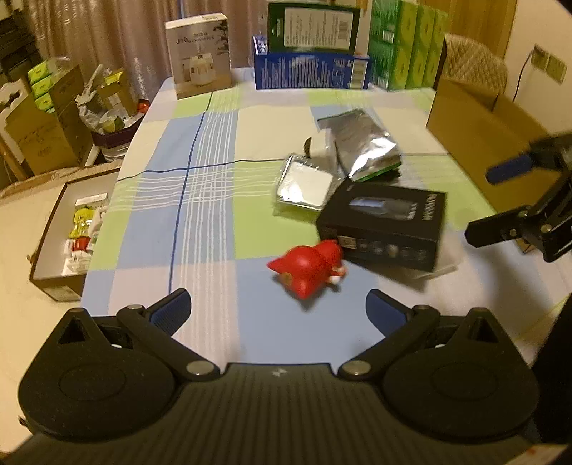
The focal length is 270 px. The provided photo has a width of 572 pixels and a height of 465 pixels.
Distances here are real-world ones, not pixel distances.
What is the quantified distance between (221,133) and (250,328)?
0.340 meters

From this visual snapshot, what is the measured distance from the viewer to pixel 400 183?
373mm

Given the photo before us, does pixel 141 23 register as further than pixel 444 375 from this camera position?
Yes

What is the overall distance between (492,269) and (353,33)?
54.3 centimetres

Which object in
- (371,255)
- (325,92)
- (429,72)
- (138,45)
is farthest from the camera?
(138,45)

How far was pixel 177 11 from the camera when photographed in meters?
0.999

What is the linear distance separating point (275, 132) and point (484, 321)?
433mm

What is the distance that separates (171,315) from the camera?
4.45 inches

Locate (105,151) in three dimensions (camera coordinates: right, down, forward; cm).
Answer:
(-75.7, -33.1, 95.7)

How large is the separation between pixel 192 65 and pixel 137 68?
3.752 ft

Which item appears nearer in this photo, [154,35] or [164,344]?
[164,344]

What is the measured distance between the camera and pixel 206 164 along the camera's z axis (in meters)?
0.392

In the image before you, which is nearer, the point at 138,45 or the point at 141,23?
the point at 141,23

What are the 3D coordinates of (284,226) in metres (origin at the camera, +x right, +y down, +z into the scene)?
(0.006, -0.001, 0.318)

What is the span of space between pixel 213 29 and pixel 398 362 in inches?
24.38

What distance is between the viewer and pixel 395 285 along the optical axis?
0.265 meters

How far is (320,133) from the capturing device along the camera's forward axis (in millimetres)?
350

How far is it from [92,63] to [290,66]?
142.5 centimetres

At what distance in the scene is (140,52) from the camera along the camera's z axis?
45.37 inches

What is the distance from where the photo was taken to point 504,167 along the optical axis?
0.591ft

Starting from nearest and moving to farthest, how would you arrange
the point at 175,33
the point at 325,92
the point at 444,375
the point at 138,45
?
the point at 444,375 → the point at 175,33 → the point at 325,92 → the point at 138,45

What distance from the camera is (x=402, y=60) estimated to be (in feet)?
1.769

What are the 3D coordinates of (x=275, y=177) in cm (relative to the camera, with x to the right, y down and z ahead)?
(-0.5, -7.1, 37.4)
